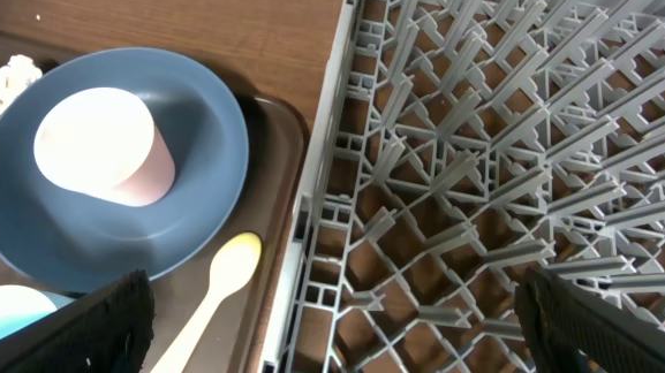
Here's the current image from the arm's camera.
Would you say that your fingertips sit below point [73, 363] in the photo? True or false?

false

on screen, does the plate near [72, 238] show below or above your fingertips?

above

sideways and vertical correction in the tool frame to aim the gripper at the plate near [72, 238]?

21.0 cm to the left / 11.0 cm down

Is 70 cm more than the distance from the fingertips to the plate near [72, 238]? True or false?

true

